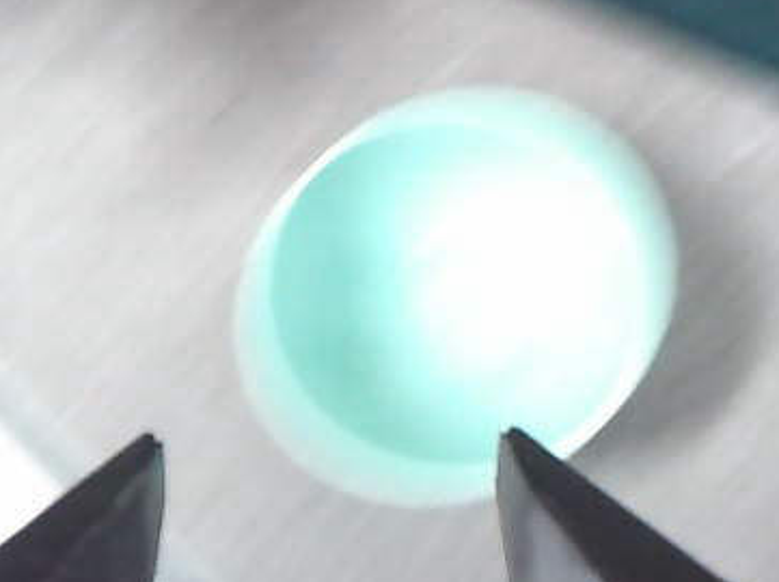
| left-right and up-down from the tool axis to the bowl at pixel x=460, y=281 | right: 4.6cm, down: 6.6cm |
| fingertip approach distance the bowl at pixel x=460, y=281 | 20.3cm |
